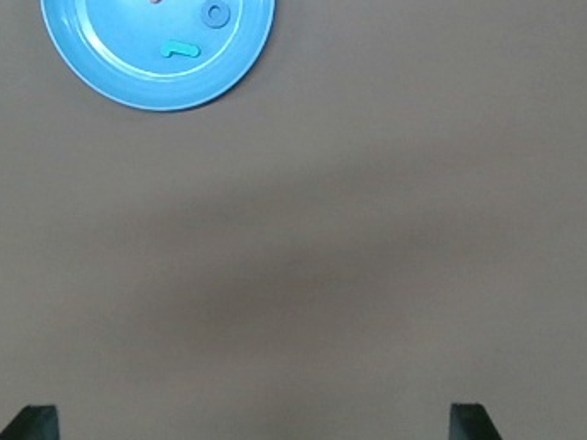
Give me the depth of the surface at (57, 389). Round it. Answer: ~26in
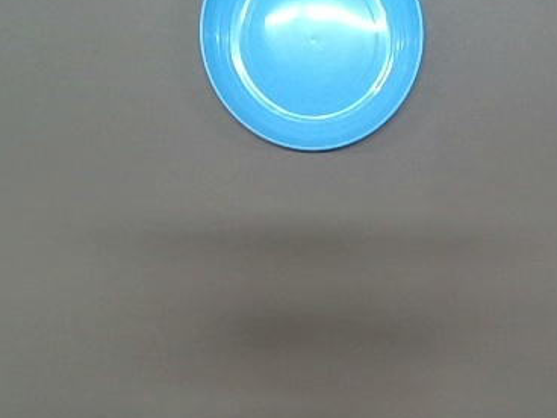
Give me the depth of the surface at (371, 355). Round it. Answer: ~24in
